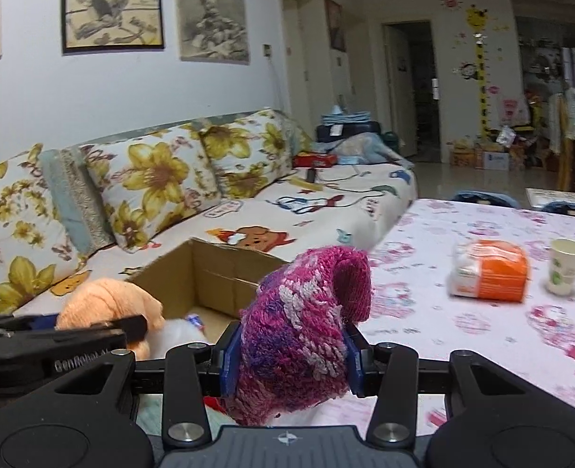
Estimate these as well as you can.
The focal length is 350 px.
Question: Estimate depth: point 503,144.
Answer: 299cm

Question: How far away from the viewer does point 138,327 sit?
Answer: 20cm

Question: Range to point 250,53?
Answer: 175cm

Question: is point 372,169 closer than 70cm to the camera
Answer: No

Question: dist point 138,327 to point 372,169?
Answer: 151cm

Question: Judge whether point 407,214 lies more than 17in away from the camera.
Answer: Yes

